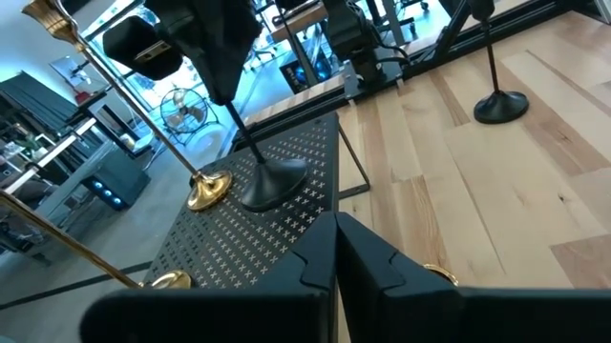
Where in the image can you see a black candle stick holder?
[258, 163]

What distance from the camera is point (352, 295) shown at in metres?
0.080

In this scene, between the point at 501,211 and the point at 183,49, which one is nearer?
the point at 183,49

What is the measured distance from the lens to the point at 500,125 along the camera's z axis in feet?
1.442

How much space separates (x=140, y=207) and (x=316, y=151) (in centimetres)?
337.3

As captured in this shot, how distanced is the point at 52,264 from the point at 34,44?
2.597 m

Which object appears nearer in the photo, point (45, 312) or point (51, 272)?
point (45, 312)

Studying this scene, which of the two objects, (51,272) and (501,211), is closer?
(501,211)

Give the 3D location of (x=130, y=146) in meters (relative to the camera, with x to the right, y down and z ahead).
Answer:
(-2.365, -0.385, 4.099)

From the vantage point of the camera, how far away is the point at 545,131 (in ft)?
1.289

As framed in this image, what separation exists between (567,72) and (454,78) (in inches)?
6.84

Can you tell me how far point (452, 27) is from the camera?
0.605 metres

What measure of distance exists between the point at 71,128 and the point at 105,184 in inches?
35.52

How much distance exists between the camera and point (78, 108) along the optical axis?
139.24 inches

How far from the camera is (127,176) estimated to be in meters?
3.440

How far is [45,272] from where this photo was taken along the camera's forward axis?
3129mm

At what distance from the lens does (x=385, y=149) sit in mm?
531

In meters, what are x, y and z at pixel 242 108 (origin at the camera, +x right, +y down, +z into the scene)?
(-0.728, -0.757, 3.488)
